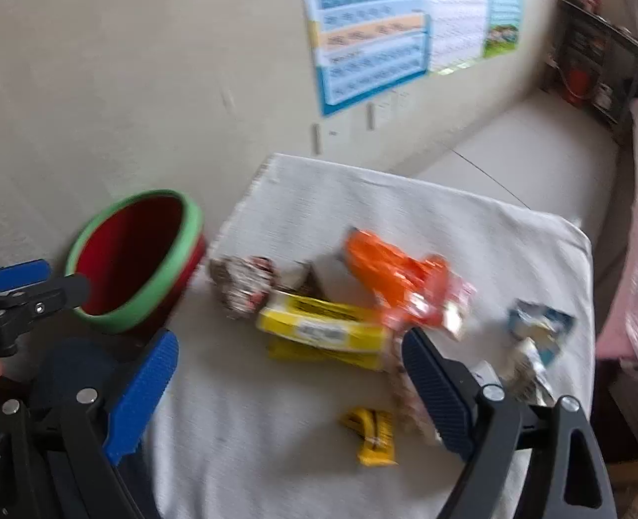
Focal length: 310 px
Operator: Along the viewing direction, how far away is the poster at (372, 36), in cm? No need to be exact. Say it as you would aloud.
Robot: fifty-three centimetres
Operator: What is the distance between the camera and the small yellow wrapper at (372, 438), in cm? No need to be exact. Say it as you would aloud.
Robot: twenty-two centimetres
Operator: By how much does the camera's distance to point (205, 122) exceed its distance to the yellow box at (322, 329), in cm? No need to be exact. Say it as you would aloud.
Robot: nineteen centimetres
